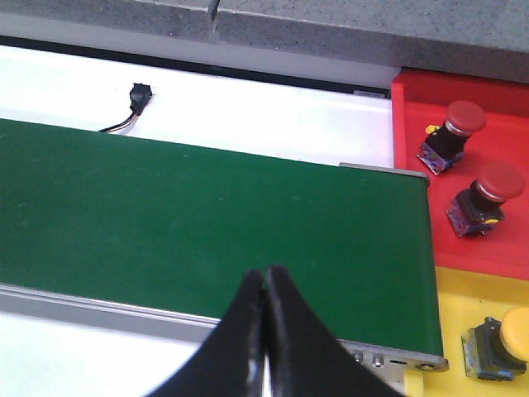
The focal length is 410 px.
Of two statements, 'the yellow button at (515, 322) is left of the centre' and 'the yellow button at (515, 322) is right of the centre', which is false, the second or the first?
The first.
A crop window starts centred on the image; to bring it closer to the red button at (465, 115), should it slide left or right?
Right.
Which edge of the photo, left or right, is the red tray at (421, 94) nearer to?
Right.
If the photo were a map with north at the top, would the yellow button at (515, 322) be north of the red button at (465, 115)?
No.
